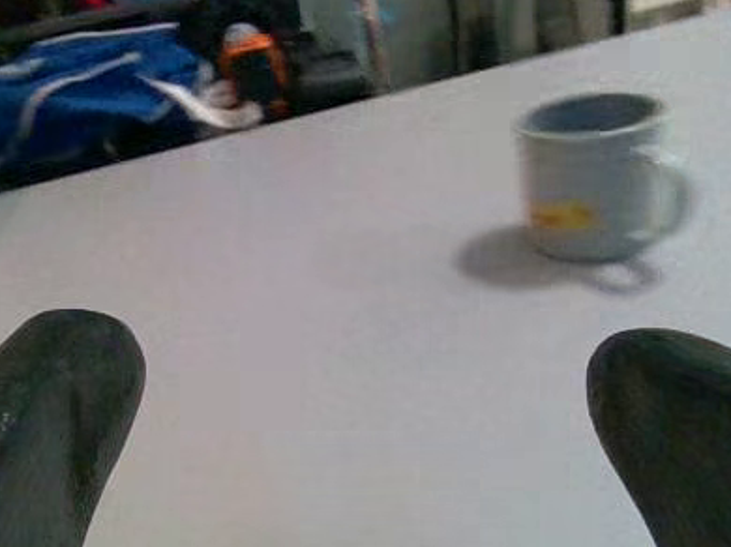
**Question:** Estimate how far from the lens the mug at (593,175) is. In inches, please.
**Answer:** The depth is 15.7 in.

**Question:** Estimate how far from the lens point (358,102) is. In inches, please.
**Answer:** 35.4 in.

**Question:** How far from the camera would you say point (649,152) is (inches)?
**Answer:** The camera is 15.2 in from point (649,152).

